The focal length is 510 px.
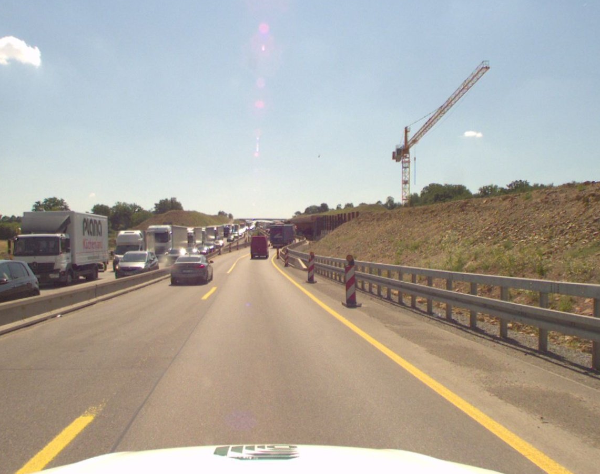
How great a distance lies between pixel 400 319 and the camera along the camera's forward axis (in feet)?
40.3

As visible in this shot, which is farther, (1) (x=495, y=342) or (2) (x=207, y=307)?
(2) (x=207, y=307)

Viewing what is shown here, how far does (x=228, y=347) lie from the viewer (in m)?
8.22

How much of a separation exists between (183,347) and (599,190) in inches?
788

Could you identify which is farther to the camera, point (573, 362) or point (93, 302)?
point (93, 302)

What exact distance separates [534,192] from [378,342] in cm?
2355

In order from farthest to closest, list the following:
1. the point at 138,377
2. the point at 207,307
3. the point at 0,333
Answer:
1. the point at 207,307
2. the point at 0,333
3. the point at 138,377

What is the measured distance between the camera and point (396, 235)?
4203 cm

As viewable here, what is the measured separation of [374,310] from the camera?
1386 centimetres

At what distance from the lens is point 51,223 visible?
23.2 m

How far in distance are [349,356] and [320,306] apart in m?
7.31

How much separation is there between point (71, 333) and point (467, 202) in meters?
32.0

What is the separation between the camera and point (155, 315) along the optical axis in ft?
41.2

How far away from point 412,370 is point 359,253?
3706cm

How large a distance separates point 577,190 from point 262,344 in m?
20.6

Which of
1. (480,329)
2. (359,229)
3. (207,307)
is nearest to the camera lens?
(480,329)

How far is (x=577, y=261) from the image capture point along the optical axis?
17.5 m

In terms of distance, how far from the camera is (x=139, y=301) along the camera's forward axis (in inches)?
629

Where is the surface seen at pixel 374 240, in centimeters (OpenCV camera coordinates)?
(636, 34, 4638)

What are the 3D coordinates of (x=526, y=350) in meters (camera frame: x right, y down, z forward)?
(3.67, 1.86, 8.81)

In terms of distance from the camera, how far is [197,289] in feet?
70.0

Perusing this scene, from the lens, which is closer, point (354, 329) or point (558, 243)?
point (354, 329)

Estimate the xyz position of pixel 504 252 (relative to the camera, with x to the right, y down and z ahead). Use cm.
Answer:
(842, 66, 2239)
